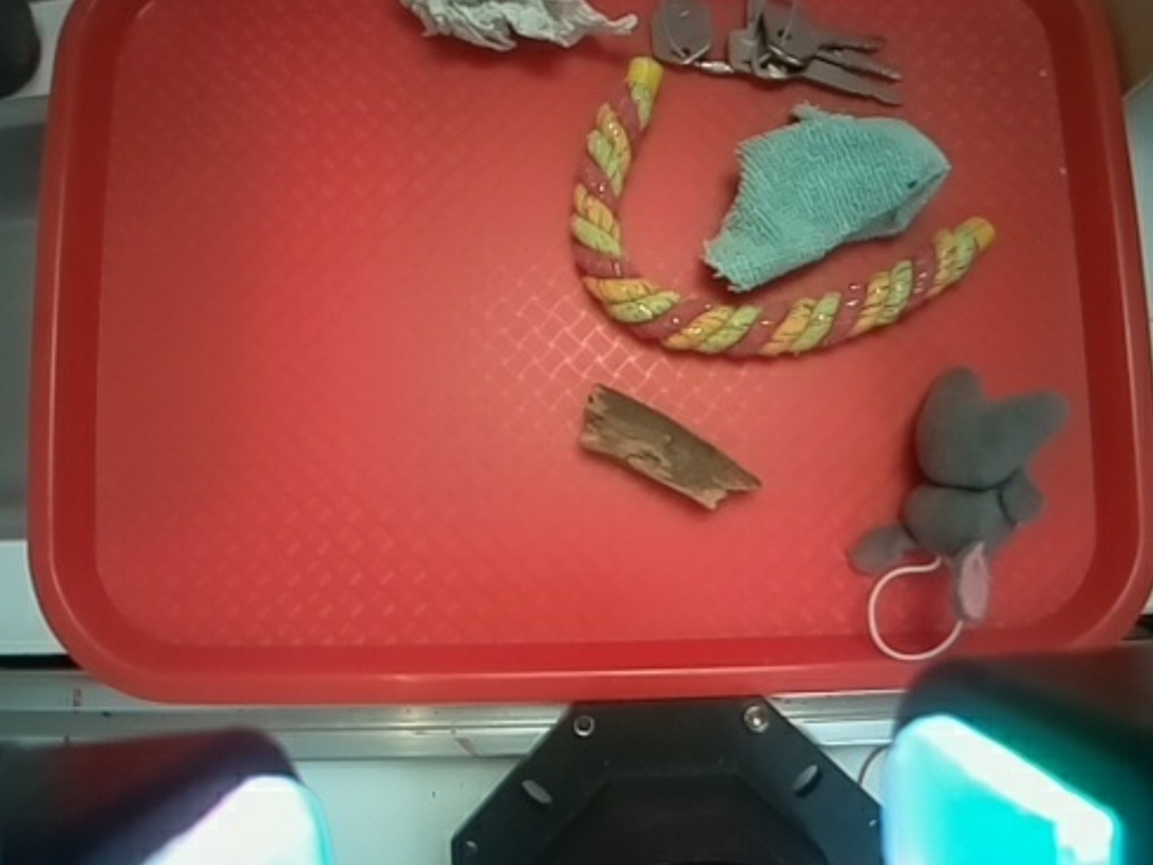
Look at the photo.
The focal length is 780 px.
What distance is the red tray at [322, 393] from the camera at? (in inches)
11.3 in
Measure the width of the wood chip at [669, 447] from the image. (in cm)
2.3 cm
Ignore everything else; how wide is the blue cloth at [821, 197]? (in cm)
4.5 cm
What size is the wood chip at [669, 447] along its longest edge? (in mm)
65 mm
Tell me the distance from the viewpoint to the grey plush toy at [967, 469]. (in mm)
260 mm
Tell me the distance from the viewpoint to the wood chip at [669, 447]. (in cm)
27.6 cm
